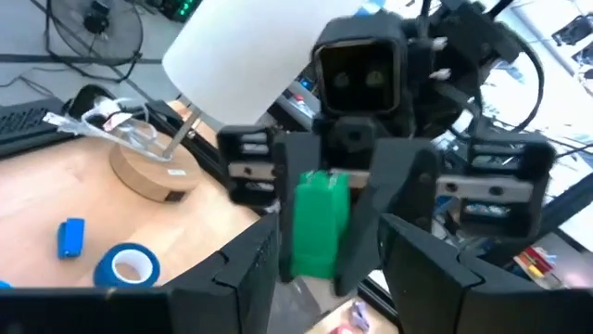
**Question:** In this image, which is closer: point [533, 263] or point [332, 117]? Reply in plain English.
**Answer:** The nearer to the camera, of point [533, 263] and point [332, 117], is point [332, 117].

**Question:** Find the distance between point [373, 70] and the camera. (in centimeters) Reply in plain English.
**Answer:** The range from the camera to point [373, 70] is 16.2 cm.

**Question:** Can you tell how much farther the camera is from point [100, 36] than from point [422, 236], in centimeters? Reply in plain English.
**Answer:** Behind point [422, 236], at a greater camera distance, sits point [100, 36], by 199.7 cm.

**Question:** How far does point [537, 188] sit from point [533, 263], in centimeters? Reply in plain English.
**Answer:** The segment joining point [533, 263] and point [537, 188] has a length of 446.1 cm.

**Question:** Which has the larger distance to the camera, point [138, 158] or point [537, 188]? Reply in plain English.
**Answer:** Of point [138, 158] and point [537, 188], the one sitting further away is point [138, 158].

